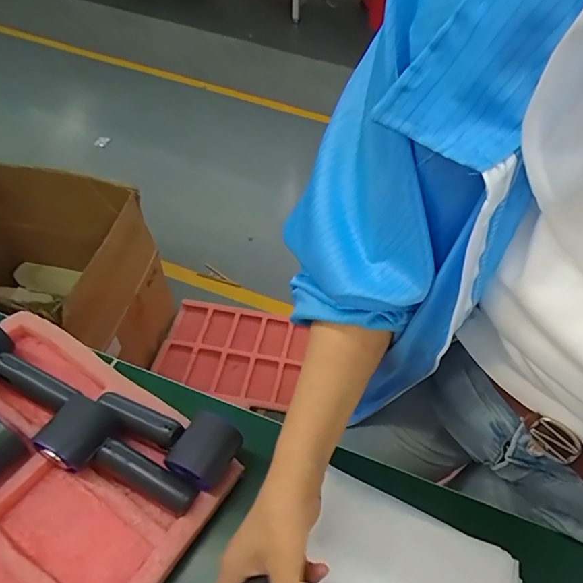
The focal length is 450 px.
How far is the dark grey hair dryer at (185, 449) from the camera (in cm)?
44.1
